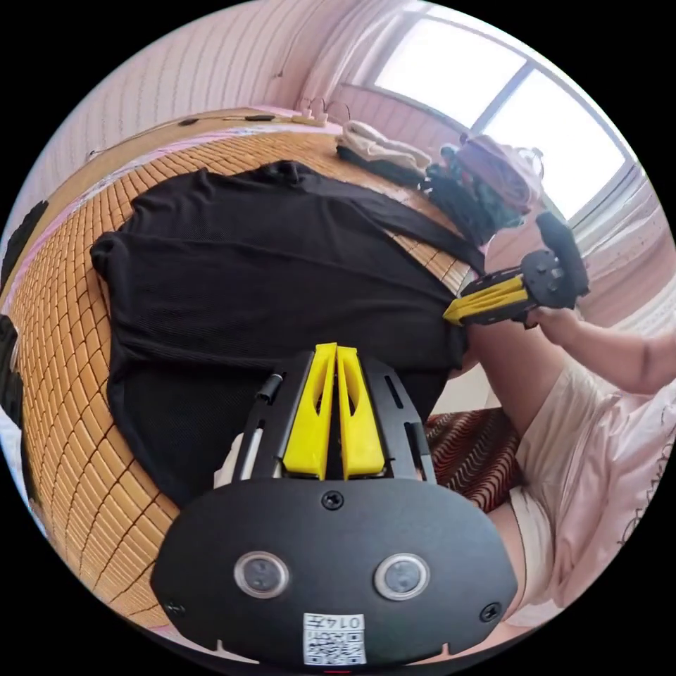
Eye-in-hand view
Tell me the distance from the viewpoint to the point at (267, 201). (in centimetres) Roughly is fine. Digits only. 26
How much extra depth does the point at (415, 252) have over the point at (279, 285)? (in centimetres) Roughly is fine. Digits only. 13
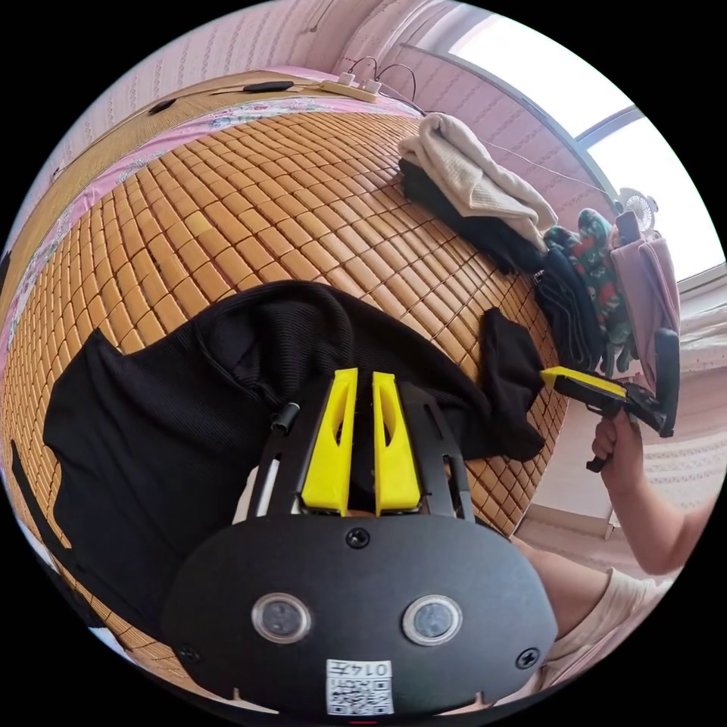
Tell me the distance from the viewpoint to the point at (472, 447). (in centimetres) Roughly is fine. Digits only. 25
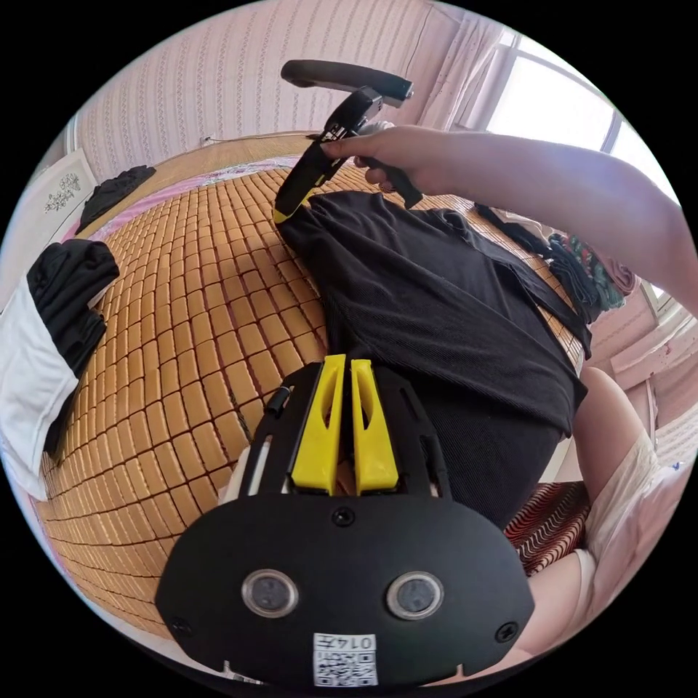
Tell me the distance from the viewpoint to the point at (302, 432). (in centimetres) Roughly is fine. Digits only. 8
